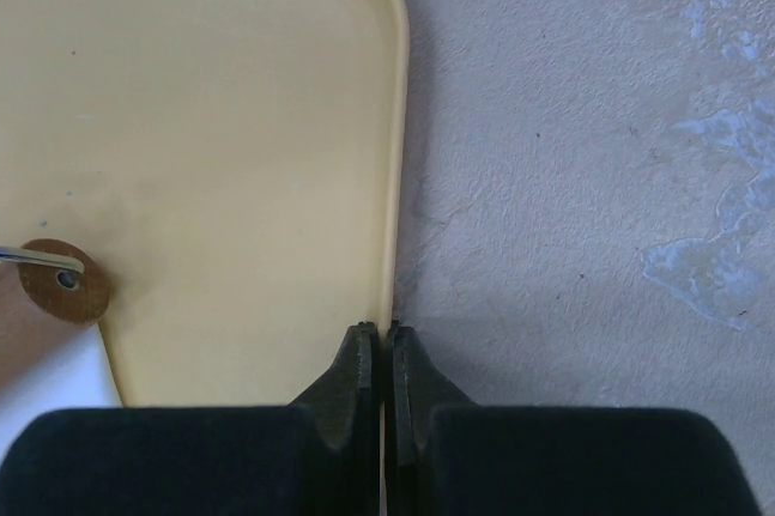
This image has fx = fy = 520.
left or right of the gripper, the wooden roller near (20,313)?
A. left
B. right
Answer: A. left
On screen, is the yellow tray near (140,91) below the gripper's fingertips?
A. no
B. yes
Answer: A. no
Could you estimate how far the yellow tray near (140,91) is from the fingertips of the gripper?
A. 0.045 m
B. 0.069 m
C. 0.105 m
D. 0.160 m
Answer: C. 0.105 m
